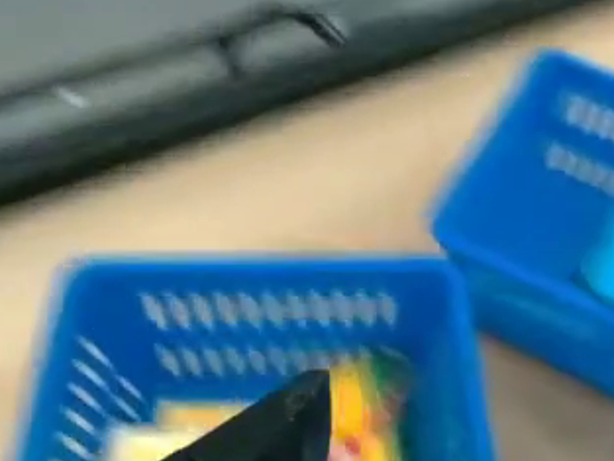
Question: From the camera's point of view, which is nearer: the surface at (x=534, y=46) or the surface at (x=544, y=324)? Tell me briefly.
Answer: Going with the surface at (x=544, y=324).

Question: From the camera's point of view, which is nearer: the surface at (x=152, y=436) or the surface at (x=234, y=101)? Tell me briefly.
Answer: Going with the surface at (x=152, y=436).

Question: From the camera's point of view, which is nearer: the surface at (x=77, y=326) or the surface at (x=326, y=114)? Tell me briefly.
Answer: Going with the surface at (x=77, y=326).

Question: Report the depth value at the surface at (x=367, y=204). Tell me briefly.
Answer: Depth: 280 millimetres.

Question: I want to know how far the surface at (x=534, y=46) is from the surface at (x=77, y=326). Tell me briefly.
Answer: Roughly 282 millimetres.

